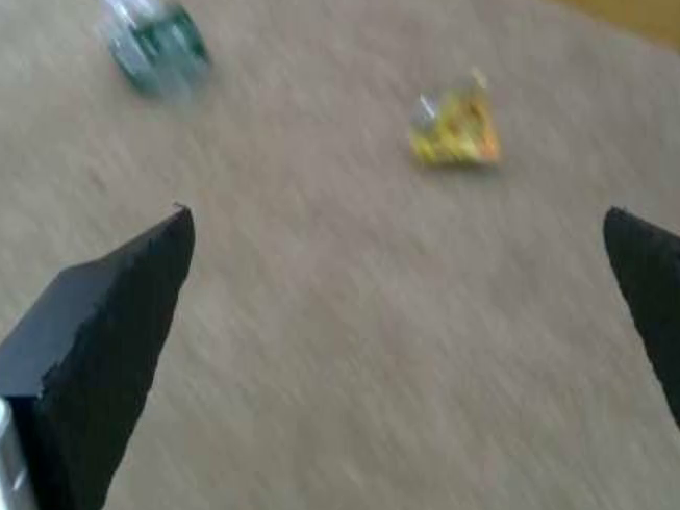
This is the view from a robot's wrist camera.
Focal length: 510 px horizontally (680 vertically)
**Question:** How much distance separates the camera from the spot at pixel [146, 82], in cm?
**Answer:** 48.2

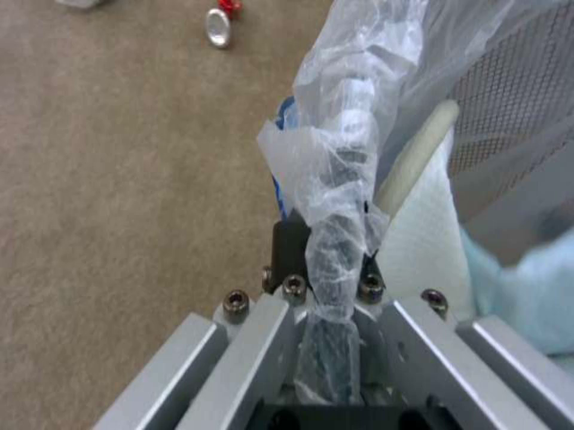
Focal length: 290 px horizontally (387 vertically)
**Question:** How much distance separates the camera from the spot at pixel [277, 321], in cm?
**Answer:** 8.5

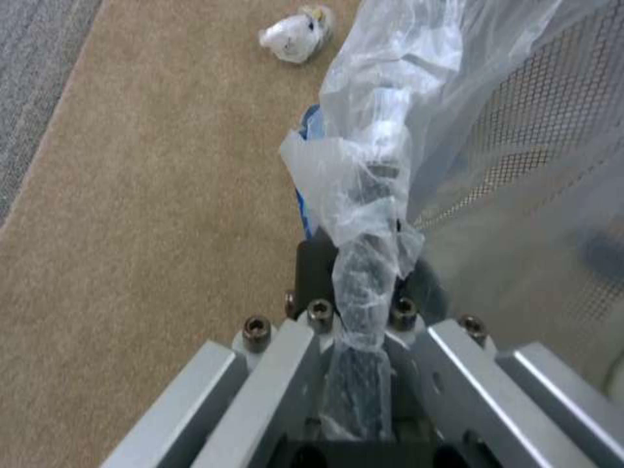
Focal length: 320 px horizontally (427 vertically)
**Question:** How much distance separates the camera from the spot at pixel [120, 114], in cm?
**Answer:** 49.1

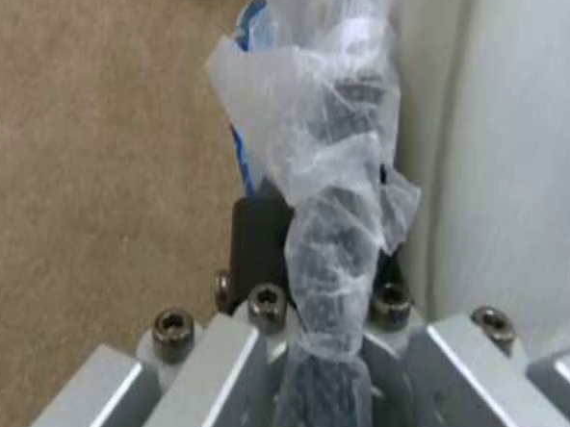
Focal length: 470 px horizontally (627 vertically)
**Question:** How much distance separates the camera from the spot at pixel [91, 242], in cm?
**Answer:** 45.6

